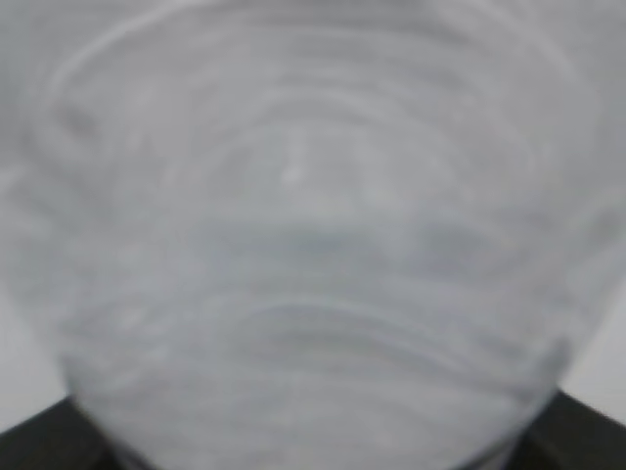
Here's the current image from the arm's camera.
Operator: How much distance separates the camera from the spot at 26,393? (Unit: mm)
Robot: approximately 216mm
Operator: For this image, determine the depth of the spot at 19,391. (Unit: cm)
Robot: approximately 21.7cm
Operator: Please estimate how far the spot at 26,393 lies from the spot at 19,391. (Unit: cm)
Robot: approximately 0.4cm
